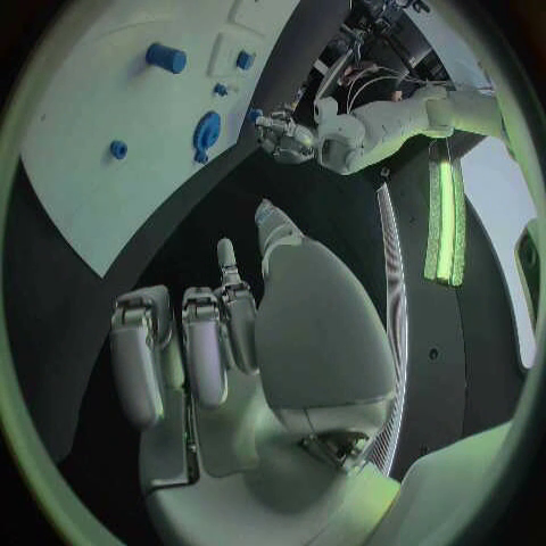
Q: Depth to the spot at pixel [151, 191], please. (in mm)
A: Approximately 183 mm.
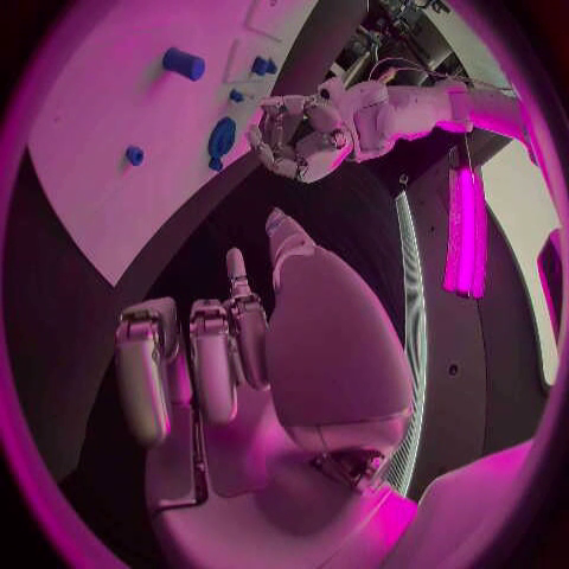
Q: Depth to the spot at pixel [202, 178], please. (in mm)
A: Approximately 254 mm.
